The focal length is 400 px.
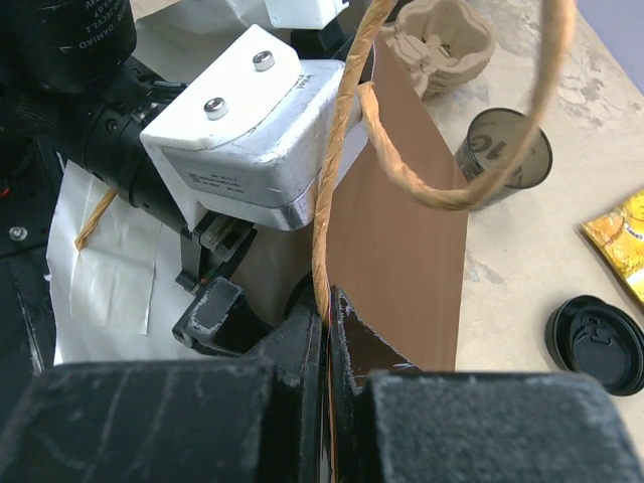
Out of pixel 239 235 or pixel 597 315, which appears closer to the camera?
pixel 239 235

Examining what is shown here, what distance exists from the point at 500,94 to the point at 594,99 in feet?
0.48

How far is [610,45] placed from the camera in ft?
1.91

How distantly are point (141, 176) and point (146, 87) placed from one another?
1.52 inches

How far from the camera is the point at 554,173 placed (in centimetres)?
49.5

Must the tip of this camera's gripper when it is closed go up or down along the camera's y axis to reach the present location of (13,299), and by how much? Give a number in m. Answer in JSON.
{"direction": "down", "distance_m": 0.028}

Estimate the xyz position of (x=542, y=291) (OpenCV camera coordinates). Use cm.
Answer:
(23.8, 4.9, 44.0)

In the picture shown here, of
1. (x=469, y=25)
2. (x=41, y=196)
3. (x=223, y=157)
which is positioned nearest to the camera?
(x=223, y=157)

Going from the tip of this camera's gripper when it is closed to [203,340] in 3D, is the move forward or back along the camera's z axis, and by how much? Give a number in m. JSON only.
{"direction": "back", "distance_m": 0.019}

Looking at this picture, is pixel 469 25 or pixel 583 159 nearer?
pixel 469 25

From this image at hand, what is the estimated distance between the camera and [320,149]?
10.2 centimetres

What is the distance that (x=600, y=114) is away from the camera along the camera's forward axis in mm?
540

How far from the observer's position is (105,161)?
0.556 ft

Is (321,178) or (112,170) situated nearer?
(321,178)

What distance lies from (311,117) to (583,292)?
467 mm

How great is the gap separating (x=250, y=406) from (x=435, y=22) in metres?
0.54

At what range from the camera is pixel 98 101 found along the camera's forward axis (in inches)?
6.35

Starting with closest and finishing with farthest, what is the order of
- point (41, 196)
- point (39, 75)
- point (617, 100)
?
point (39, 75)
point (41, 196)
point (617, 100)

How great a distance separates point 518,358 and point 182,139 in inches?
16.45

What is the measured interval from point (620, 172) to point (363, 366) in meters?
0.59

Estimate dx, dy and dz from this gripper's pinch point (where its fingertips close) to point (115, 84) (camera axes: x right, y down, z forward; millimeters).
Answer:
(-87, -85, 12)

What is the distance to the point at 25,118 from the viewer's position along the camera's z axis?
0.16m

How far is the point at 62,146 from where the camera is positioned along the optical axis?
0.560 ft

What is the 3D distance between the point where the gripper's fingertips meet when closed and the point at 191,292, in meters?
0.10

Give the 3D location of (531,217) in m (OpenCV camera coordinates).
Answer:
(0.240, -0.035, 0.469)

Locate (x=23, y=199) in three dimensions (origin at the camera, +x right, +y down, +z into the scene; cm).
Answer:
(-29.0, -4.5, 36.9)

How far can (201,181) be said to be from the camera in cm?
10.6
